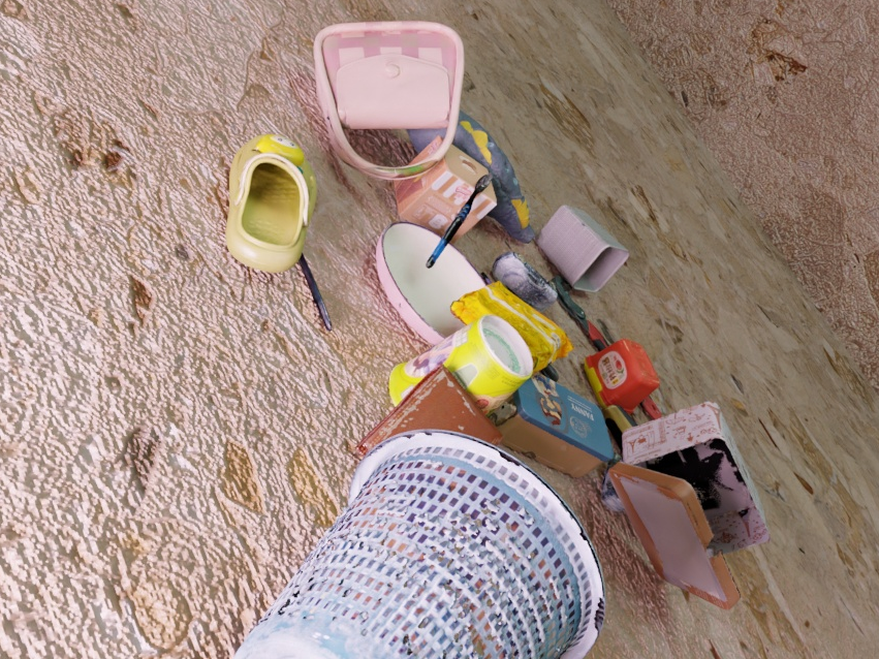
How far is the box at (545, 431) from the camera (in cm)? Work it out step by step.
Edges: (507, 403), (613, 460)
Actual span ≈ 14.4 cm
Span in the image = √((613 − 507)² + (460 − 403)²) = 120 px
Focal length ≈ 950 px
Distance from the camera = focal length × actual span / span in the image = 950 × 14.4 / 120 = 114.0 cm
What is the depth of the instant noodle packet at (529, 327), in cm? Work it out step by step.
Edges: (470, 292), (560, 359)
Actual span ≈ 13.1 cm
Span in the image = √((560 − 470)² + (359 − 292)²) = 112 px
Distance from the camera = focal length × actual span / span in the image = 950 × 13.1 / 112 = 111.1 cm
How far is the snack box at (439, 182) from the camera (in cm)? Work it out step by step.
Edges: (413, 159), (486, 215)
Actual span ≈ 12.3 cm
Span in the image = √((486 − 413)² + (215 − 159)²) = 92 px
Distance from the camera = focal length × actual span / span in the image = 950 × 12.3 / 92 = 127.0 cm
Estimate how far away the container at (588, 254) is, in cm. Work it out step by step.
Edges: (548, 220), (611, 277)
Actual span ≈ 13.6 cm
Span in the image = √((611 − 548)² + (277 − 220)²) = 85 px
Distance from the camera = focal length × actual span / span in the image = 950 × 13.6 / 85 = 152.0 cm
